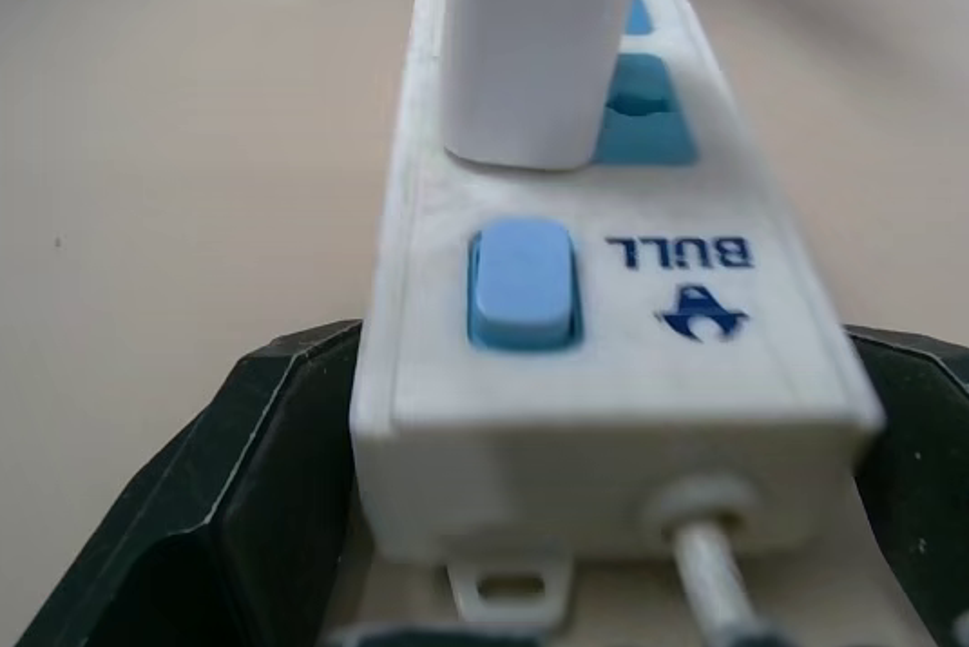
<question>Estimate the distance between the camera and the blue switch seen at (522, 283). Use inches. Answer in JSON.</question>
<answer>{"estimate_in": 3}</answer>
